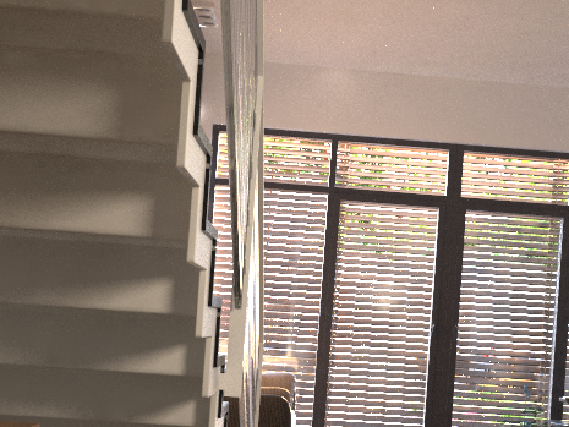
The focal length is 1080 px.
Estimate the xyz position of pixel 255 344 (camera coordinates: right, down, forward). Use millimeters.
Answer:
(-117, 522, 4319)

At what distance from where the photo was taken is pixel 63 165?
252cm

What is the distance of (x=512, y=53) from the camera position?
344 inches

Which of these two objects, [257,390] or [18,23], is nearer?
[18,23]

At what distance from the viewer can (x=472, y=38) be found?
8.43 metres

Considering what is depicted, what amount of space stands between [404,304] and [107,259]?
7488 mm

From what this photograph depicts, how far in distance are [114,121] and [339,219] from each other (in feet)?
26.2

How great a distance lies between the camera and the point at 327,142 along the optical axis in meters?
10.2

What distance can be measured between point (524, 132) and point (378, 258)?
1793 millimetres

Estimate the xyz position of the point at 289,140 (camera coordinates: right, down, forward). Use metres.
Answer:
(0.05, -0.68, 10.26)

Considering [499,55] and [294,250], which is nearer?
[499,55]

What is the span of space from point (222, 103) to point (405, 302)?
2.50 metres

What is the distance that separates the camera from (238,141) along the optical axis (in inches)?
109

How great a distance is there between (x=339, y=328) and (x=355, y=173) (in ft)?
4.80

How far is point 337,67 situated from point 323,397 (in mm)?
2987

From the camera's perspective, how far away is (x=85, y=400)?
3.34 meters

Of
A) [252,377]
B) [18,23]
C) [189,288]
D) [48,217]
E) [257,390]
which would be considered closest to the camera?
[18,23]

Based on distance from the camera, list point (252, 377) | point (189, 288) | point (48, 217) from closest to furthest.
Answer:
point (48, 217) → point (189, 288) → point (252, 377)

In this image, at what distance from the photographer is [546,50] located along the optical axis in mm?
8574

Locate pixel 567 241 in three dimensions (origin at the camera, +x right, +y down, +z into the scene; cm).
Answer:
(266, 26, 1003)

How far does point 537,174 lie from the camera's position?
10176 millimetres

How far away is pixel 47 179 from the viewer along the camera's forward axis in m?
2.51

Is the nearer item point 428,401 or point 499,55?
point 499,55
